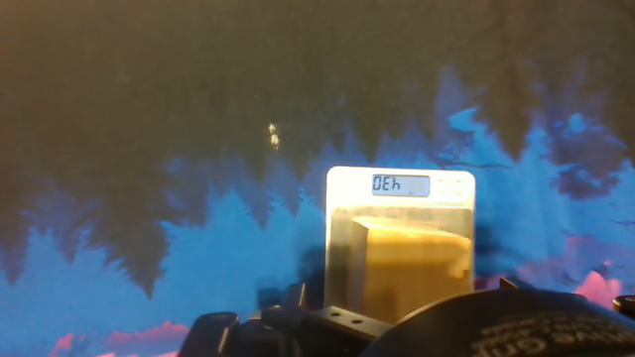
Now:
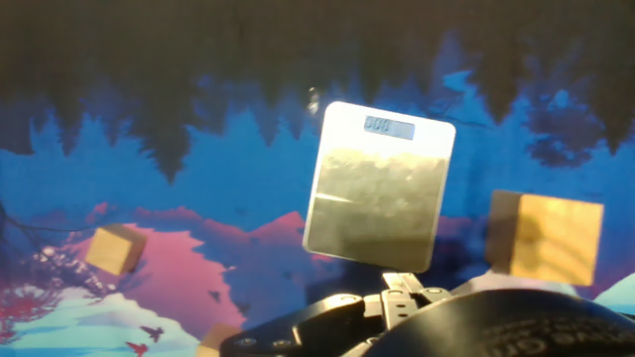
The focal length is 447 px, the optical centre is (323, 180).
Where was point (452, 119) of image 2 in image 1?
[467, 165]
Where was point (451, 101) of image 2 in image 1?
[462, 144]
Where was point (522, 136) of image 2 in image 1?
[544, 170]
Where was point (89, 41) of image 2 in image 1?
[24, 139]
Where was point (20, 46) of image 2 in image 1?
out of view
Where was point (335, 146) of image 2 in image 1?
[343, 216]
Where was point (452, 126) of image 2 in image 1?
[470, 174]
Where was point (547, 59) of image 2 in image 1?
[554, 82]
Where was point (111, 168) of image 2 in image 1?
[72, 289]
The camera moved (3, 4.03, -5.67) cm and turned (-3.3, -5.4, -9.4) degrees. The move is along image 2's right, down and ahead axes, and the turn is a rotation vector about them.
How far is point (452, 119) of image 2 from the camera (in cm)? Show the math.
Match in image 1: (467, 165)
Lens distortion: small
With the camera's turn undone = (467, 165) rotated by (3.3, 5.4, 9.4) degrees = (518, 166)
Shift in x = 518 - 452 = 66 px
Pixels from centre = 518 - 323 = 195 px
Depth = (focal length × move right - pixels from centre × move ahead) / shift = (447 × 3 - 195 × (-5.67)) / 66 = (1341 - (-1105.65)) / 66 = 2446.65 / 66 = 37.1 cm
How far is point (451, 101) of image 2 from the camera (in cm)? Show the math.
Match in image 1: (462, 144)
Lens distortion: small
With the camera's turn undone = (462, 144) rotated by (3.3, 5.4, 9.4) degrees = (517, 144)
Shift in x = 517 - 451 = 66 px
Pixels from centre = 517 - 323 = 194 px
Depth = (focal length × move right - pixels from centre × move ahead) / shift = (447 × 3 - 194 × (-5.67)) / 66 = (1341 - (-1099.98)) / 66 = 2440.98 / 66 = 37.0 cm
